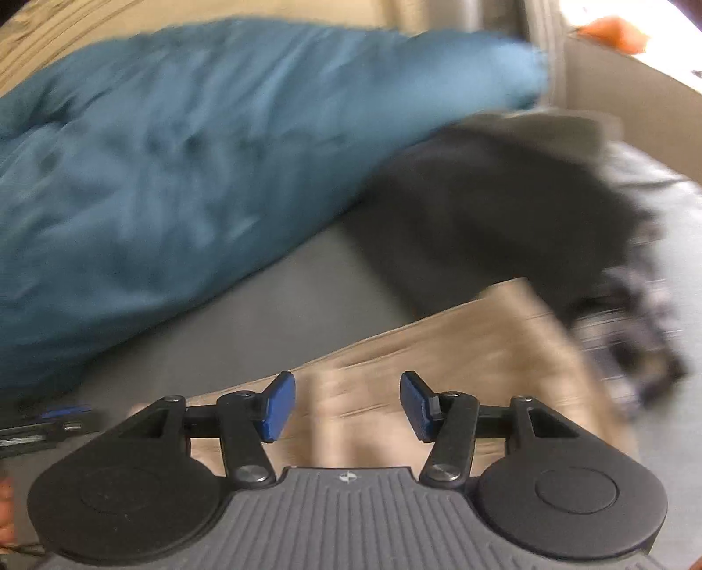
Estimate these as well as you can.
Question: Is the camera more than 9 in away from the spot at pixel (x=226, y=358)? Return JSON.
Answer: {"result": true}

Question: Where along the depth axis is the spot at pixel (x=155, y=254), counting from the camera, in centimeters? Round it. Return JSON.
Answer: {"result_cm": 30}

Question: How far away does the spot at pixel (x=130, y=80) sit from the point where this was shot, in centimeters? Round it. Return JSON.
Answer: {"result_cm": 33}

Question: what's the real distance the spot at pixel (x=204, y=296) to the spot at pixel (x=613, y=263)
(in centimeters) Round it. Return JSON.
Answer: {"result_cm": 41}

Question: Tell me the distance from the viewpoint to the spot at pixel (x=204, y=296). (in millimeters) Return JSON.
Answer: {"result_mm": 334}

